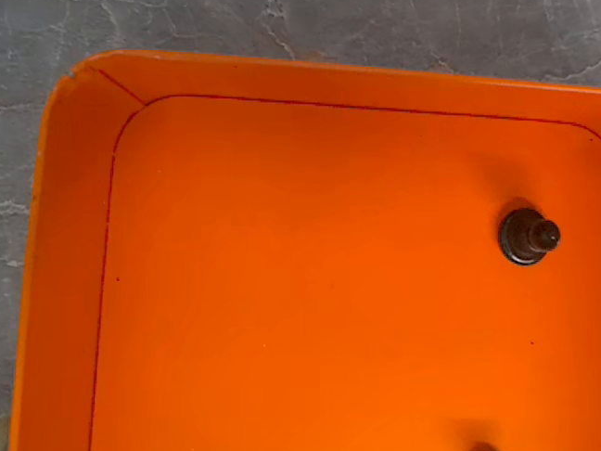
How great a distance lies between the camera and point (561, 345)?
21.9 centimetres

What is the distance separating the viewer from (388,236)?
0.738 feet

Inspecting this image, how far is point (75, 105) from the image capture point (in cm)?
18.8

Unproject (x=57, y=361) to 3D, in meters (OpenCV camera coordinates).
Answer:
(-0.062, 0.034, 0.196)

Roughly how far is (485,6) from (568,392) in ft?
0.46

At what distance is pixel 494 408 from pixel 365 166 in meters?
0.09

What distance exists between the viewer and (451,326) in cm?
22.2

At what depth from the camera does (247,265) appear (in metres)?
0.23

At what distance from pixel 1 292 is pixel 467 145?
16.1 cm

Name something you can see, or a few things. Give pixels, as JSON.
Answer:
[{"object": "orange tray", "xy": [349, 78]}]

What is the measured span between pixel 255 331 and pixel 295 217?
3.8 centimetres

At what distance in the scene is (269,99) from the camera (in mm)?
229

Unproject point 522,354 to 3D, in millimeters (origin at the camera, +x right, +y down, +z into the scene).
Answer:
(82, 45, 220)

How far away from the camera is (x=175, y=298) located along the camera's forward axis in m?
0.23

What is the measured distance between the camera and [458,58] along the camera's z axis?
0.23 meters
